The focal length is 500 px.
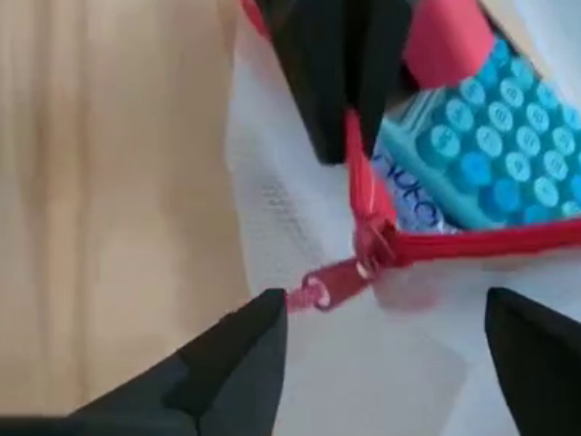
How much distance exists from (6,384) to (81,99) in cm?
10.3

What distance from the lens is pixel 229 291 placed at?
197mm

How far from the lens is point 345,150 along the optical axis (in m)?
0.12

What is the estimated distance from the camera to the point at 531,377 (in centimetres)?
8.2

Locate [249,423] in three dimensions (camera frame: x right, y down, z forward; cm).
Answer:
(-0.6, 3.2, 7.8)

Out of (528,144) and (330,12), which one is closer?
(330,12)

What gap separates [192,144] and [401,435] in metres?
0.15

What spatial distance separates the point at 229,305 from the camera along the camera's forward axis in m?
0.20

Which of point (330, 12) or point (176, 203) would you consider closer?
point (330, 12)

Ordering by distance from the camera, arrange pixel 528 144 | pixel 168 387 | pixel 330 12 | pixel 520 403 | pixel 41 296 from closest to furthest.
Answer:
pixel 168 387 < pixel 520 403 < pixel 330 12 < pixel 41 296 < pixel 528 144

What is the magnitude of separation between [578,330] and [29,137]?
0.598ft

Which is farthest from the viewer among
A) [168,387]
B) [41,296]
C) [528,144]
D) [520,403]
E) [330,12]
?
[528,144]

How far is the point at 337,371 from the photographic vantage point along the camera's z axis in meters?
0.20

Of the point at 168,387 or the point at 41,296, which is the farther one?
the point at 41,296

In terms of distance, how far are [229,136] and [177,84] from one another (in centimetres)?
3.0

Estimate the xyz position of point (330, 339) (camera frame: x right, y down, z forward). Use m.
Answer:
(0.017, 0.051, 0.205)

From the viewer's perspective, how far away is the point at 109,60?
203mm

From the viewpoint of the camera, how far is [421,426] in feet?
0.67

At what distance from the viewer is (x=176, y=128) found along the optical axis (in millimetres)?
206

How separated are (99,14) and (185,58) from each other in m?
0.04

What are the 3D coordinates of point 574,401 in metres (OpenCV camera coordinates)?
(0.042, 0.028, 0.070)

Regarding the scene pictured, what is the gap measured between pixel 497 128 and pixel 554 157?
0.03m

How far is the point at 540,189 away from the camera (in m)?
0.20
